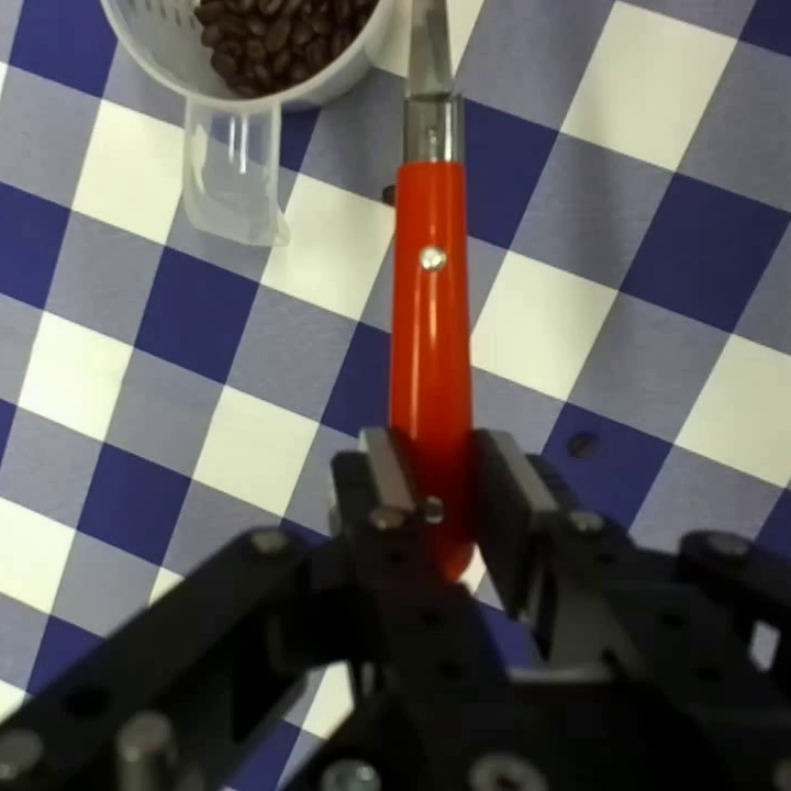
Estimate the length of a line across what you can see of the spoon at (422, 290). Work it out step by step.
Physical span ≈ 1.6 cm
Opposite edges: (392, 291), (467, 289)
Span in pixels = √((467 - 392)² + (291 - 289)²) = 75 px
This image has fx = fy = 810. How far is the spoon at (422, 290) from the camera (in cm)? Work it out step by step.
Distance = focal length × physical span / span in pixels = 810 × 1.6 / 75 = 17.3 cm
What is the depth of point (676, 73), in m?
0.266
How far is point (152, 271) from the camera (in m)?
0.319
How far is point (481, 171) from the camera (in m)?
0.285
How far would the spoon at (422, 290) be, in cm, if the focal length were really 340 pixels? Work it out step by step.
Distance = focal length × physical span / span in pixels = 340 × 1.6 / 75 = 7.3 cm
